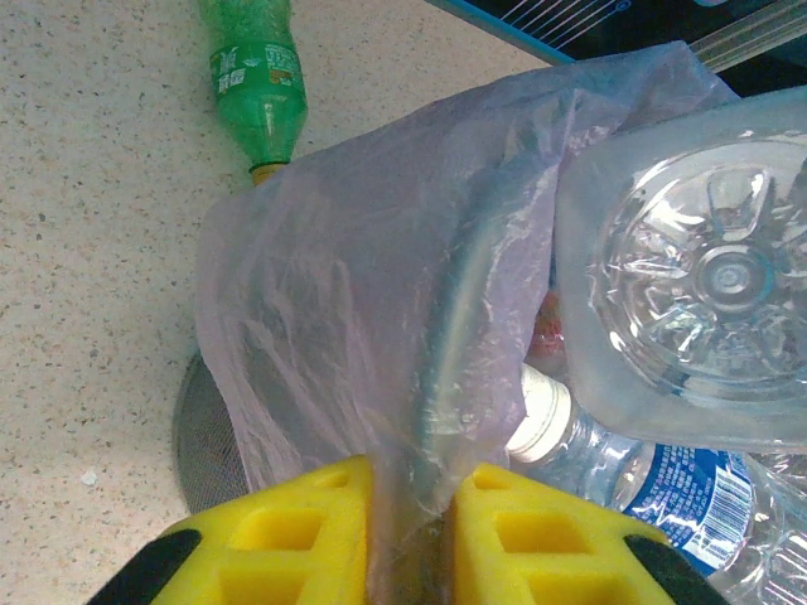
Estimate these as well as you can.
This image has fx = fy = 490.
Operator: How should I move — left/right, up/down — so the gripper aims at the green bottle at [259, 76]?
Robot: Shift it 9.9 centimeters to the left and 6.0 centimeters up.
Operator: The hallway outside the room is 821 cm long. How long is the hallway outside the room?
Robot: The hallway is 821 cm long.
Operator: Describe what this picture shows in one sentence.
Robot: A yellow gripper holds a translucent plastic bag at the rim of a mesh bin containing clear plastic bottles, with a green bottle lying on the speckled floor nearby.
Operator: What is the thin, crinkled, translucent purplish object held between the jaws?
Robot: It is a plastic bag.
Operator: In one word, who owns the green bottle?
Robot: Unknown
